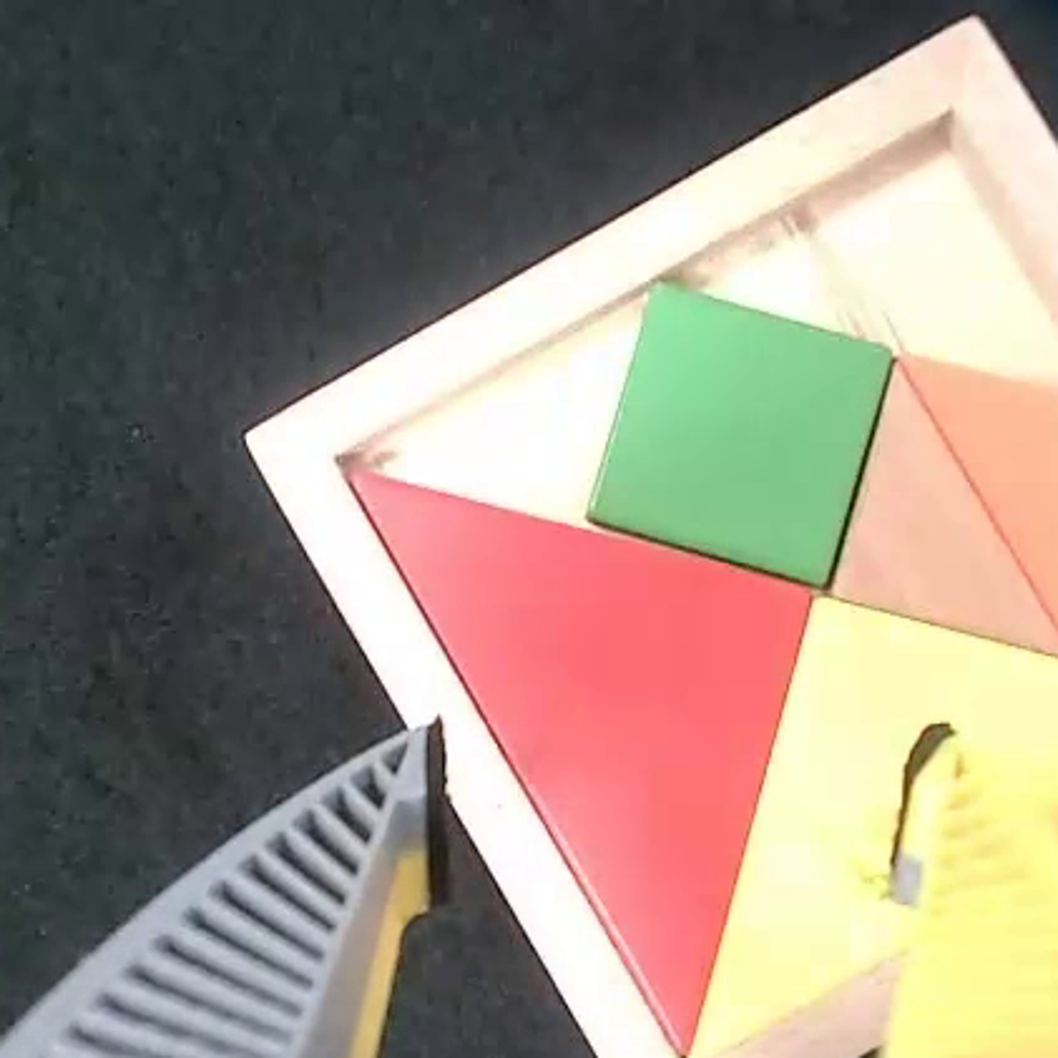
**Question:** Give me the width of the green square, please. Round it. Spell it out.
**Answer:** Four centimetres.

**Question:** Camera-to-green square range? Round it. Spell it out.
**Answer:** Sixteen centimetres.

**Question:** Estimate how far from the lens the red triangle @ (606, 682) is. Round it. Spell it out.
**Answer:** Sixteen centimetres.

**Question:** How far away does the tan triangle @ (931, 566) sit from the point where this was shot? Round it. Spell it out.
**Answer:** Sixteen centimetres.

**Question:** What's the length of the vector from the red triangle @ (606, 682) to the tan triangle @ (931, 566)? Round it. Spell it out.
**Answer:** Five centimetres.

